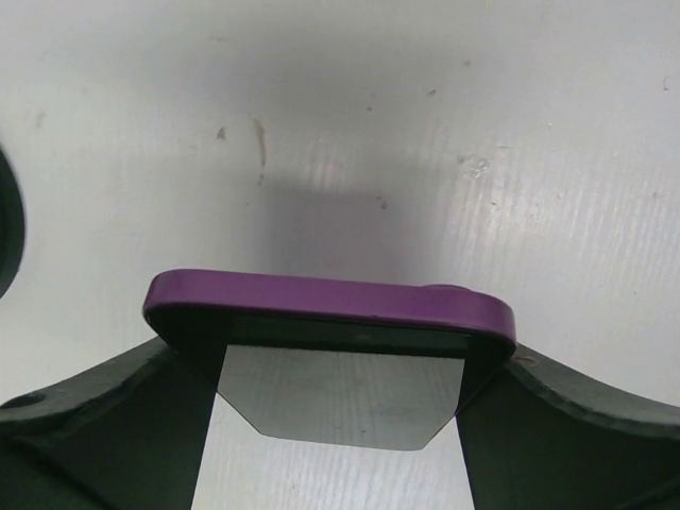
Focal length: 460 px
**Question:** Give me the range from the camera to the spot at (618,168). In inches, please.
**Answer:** 7.1 inches

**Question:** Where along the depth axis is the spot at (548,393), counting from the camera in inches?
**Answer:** 3.2 inches

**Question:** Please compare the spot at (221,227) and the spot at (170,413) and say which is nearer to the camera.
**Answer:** the spot at (170,413)

